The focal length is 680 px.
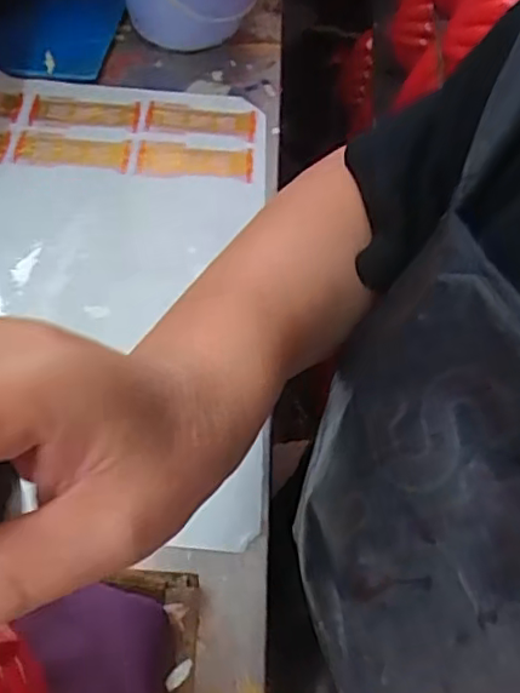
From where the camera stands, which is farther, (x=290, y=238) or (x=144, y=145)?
(x=144, y=145)

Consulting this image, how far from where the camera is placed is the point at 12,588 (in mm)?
160

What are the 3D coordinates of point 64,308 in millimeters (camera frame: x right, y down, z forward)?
(-133, -26, 450)

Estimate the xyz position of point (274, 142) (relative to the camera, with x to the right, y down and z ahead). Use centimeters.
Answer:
(1.1, -17.3, 58.3)

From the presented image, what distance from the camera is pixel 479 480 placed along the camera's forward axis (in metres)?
0.236

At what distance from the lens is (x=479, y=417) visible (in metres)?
0.241

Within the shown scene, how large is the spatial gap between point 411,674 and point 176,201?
38.8 centimetres

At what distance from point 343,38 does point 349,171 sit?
3.864 ft

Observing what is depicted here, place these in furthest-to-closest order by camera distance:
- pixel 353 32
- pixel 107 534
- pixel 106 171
pixel 353 32 → pixel 106 171 → pixel 107 534

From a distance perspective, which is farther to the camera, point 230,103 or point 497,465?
point 230,103

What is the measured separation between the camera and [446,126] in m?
0.304

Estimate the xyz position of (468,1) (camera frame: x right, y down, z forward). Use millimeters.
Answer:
(166, -278, 575)

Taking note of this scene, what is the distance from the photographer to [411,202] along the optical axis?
32.0 centimetres

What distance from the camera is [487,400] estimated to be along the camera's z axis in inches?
9.41

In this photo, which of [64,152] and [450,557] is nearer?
[450,557]

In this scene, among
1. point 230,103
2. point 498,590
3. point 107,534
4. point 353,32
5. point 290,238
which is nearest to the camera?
point 107,534

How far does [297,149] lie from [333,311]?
0.922 metres

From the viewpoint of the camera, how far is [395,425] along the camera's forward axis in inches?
10.51

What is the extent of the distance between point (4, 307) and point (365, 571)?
305 mm

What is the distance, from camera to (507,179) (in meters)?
0.252

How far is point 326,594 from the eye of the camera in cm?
27.1

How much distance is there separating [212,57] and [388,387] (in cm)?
48.7

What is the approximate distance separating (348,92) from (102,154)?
2.302 feet
